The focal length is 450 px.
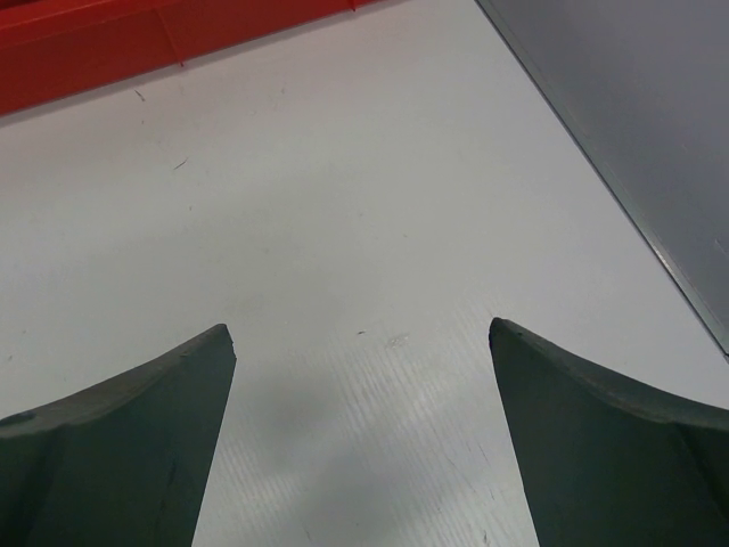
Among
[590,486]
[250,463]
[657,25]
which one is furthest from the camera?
[657,25]

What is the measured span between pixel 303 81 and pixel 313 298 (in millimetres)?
175

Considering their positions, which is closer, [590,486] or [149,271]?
[590,486]

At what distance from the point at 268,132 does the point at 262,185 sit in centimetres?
4.4

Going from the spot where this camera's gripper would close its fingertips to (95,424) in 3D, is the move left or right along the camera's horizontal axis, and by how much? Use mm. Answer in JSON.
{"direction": "left", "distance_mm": 44}

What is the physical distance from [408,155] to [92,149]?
22.5 cm

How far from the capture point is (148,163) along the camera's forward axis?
12.21 inches

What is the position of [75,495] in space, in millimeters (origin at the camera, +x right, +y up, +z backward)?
(-45, -34, -69)

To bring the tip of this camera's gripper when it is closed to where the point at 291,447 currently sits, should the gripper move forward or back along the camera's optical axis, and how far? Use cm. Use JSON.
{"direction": "forward", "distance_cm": 10.9}

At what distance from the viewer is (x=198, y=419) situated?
0.386 feet

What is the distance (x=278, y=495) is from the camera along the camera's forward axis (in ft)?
0.820

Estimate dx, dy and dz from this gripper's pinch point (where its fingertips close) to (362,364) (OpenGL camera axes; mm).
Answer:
(1, -37, -128)

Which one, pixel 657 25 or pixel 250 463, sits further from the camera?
pixel 657 25

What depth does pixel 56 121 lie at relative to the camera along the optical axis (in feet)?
1.031

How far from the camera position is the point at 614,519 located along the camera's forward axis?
0.077m

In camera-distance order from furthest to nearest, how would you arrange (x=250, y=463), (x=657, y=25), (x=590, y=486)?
(x=657, y=25)
(x=250, y=463)
(x=590, y=486)

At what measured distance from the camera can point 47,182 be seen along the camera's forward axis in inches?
11.79

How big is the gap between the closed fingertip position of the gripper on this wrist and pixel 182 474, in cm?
6.7

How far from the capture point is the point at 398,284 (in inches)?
11.68

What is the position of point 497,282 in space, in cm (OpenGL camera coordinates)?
(9.2, -0.3, -30.3)

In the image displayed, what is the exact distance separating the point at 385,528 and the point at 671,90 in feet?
1.159

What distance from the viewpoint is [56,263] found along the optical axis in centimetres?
28.3

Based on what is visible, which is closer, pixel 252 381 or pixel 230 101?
pixel 252 381

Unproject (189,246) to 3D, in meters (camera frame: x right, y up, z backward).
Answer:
(-0.115, 0.020, -0.293)

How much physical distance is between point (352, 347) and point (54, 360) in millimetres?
180

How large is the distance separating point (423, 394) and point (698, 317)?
8.59 inches

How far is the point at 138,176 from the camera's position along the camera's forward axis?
30.6 cm
